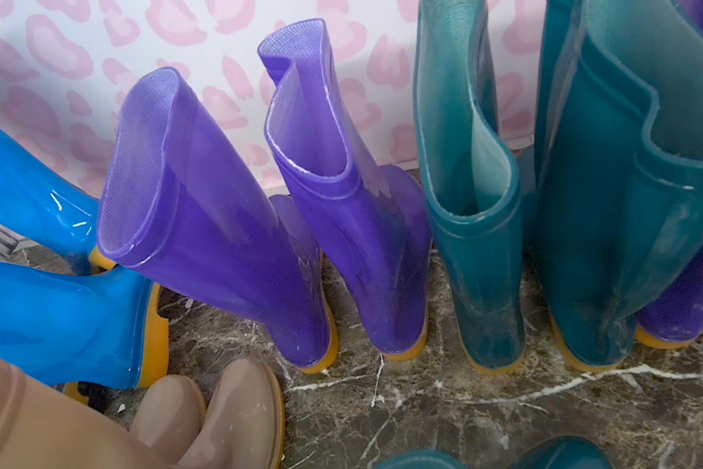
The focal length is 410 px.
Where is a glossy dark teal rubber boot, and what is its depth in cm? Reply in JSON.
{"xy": [485, 250], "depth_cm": 18.3}
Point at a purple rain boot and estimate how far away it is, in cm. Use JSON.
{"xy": [359, 202], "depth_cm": 21.3}
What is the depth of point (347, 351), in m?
0.456
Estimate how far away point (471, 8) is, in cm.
22.5
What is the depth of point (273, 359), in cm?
47.8
